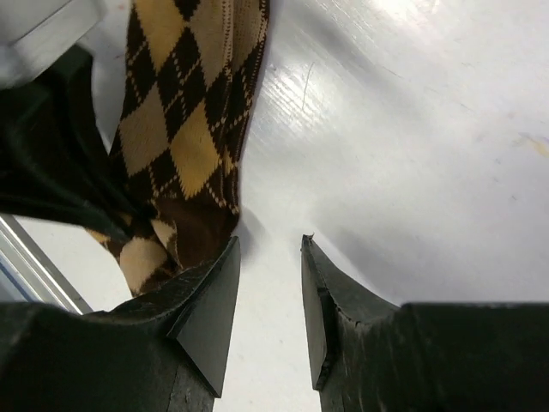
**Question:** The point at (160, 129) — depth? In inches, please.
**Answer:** ~7.7 inches.

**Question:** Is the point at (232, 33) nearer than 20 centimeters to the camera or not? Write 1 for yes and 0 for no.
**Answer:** 1

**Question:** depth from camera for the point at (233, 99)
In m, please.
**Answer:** ~0.173 meters.

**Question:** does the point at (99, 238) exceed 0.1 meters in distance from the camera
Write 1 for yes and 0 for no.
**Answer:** 1

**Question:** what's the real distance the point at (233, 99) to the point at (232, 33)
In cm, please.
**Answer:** ~3.1 centimeters.

